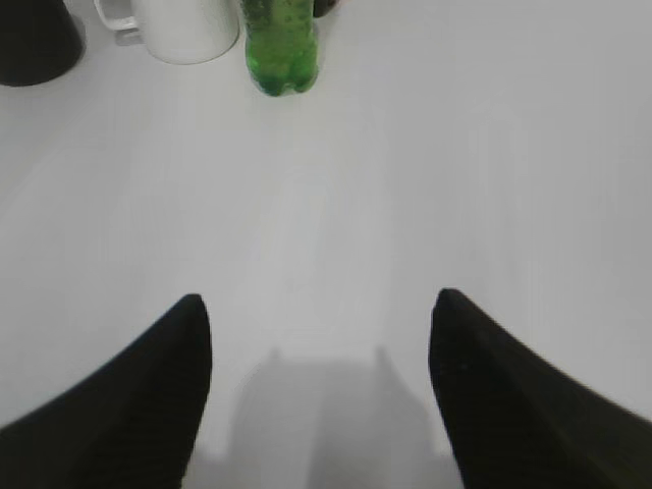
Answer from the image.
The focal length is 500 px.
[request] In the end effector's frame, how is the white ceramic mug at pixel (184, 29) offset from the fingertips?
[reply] left: 10.5 centimeters, then up: 5.0 centimeters, then forward: 33.8 centimeters
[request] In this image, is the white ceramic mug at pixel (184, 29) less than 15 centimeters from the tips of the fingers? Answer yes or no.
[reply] no
